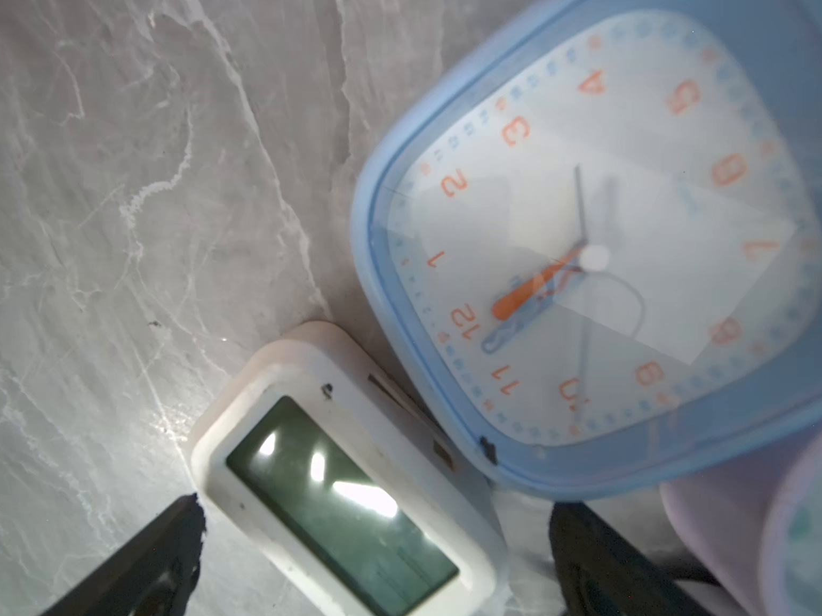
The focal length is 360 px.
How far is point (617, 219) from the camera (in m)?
0.075
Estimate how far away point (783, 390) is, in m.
0.069
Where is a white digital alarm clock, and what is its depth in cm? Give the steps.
Location: (345, 493)
Endpoints: (237, 376), (474, 612)
Size in pixels = √((474 - 237)² + (612 - 376)²) = 334 px
Actual size ≈ 8.6 cm
Depth = focal length · actual size / size in pixels = 360 · 8.6 / 334 = 9.3 cm
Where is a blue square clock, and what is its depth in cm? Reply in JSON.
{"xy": [623, 248], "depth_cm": 7.6}
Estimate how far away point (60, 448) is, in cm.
13.8
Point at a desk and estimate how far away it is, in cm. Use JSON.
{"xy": [41, 221], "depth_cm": 12.6}
